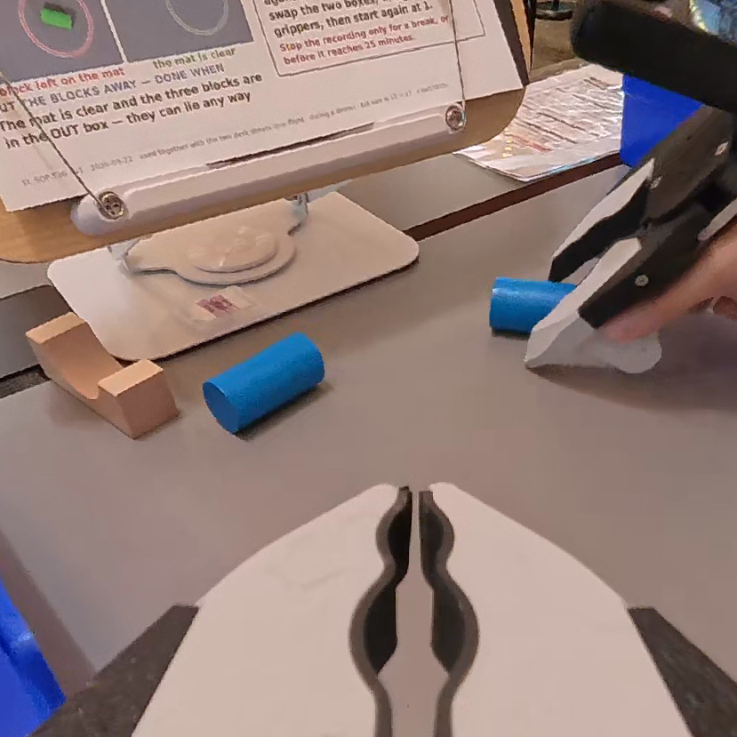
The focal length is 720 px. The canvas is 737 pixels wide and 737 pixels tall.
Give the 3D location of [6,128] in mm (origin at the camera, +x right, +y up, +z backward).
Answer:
(-154, 96, -358)

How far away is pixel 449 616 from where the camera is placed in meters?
0.094

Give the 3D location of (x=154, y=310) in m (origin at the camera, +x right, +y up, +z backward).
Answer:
(-0.135, 0.030, -0.492)

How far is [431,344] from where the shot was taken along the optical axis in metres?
0.446

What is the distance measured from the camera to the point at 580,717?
70 millimetres

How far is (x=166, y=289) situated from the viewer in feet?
1.686

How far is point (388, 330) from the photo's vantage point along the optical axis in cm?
46.3

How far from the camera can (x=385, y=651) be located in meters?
0.099

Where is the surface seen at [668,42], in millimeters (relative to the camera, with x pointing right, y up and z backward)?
(118, 121, -312)

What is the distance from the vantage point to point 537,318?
43.0 centimetres

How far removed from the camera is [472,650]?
82 mm

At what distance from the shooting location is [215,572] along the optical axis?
0.309m
